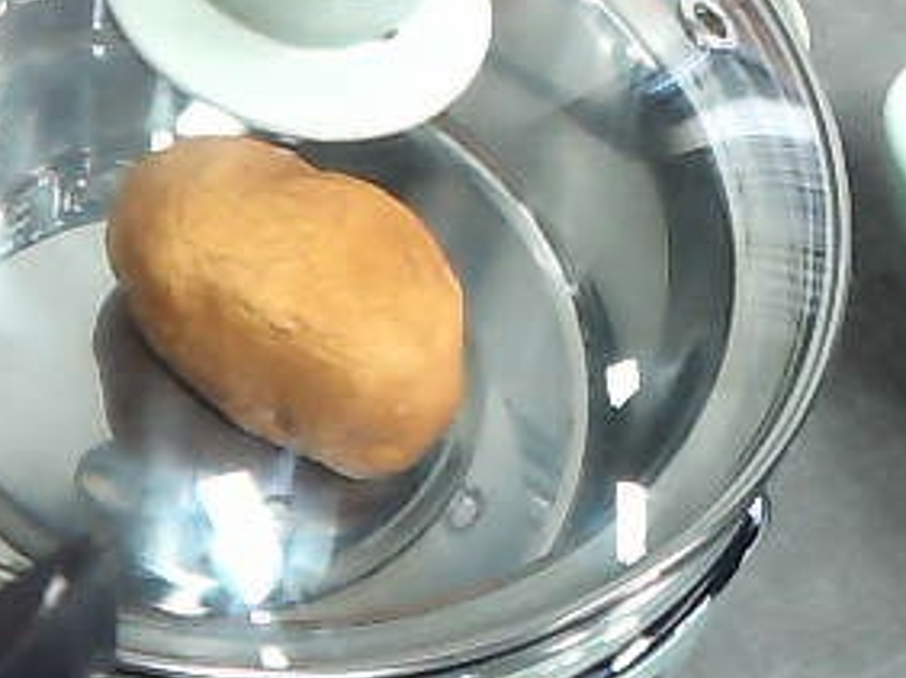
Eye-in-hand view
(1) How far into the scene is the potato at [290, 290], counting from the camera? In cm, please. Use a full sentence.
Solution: From the lens, the potato at [290, 290] is about 31.2 cm away.
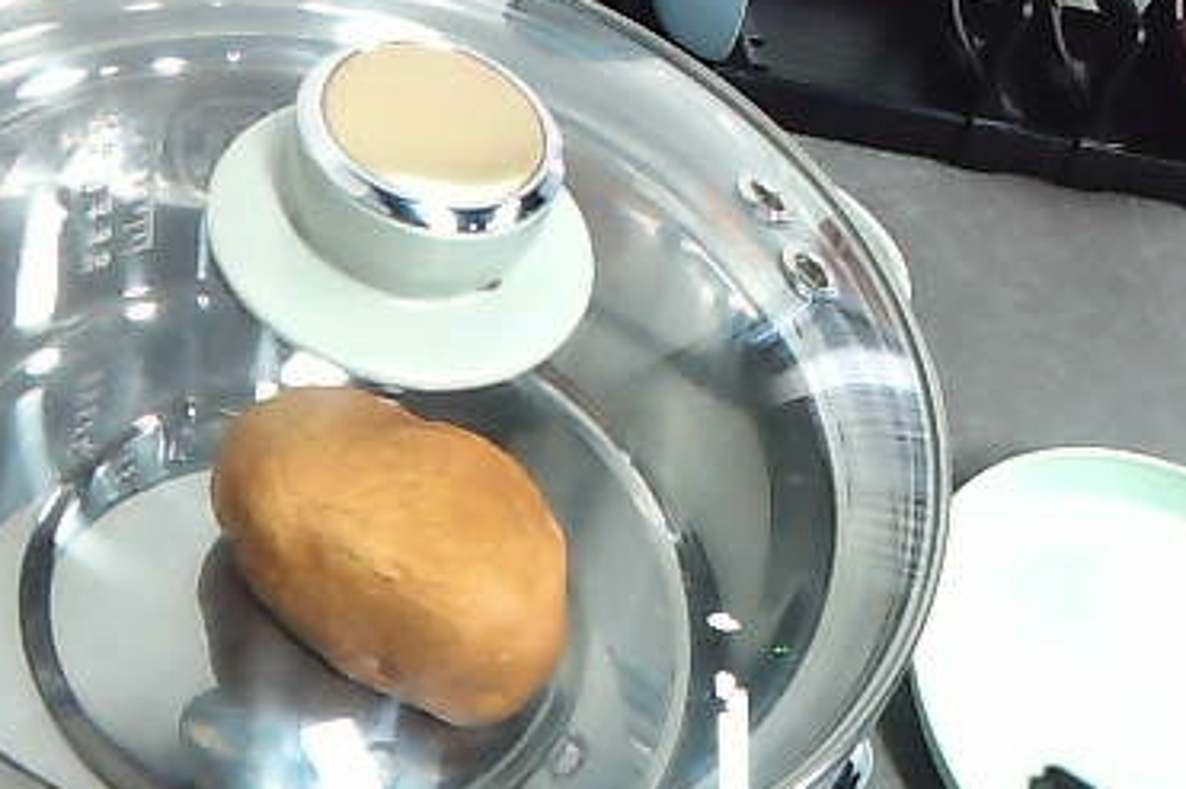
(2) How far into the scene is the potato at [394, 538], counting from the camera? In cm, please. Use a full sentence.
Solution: From the lens, the potato at [394, 538] is about 31.2 cm away.
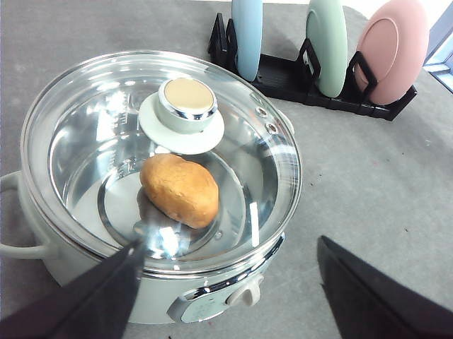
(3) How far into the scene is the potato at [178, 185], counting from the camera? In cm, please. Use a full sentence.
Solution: From the lens, the potato at [178, 185] is about 31.3 cm away.
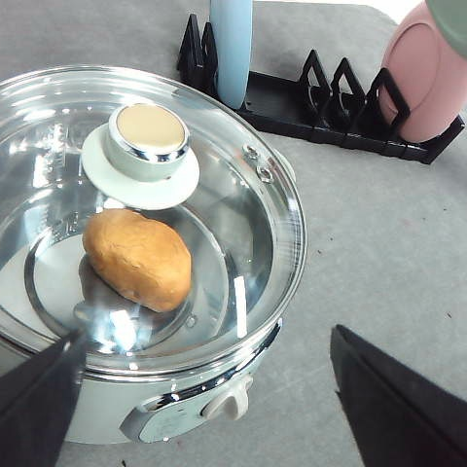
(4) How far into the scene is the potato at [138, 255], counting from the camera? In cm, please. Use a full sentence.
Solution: From the lens, the potato at [138, 255] is about 31.1 cm away.
